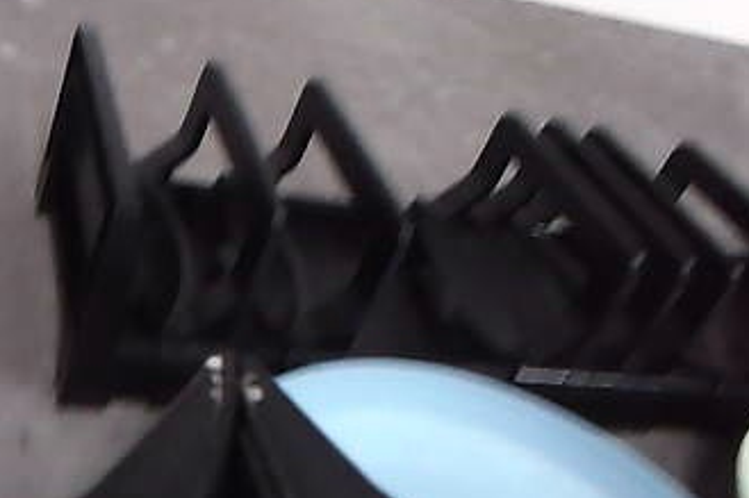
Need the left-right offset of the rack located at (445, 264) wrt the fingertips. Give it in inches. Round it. right: 4 in
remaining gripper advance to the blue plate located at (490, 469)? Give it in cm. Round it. 19 cm
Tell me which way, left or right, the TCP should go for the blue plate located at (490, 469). right
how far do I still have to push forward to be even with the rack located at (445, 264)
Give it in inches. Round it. 11 in
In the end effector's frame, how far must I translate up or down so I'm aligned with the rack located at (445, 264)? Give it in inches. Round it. down: 5 in
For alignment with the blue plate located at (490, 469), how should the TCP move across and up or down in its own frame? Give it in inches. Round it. right: 4 in, down: 6 in
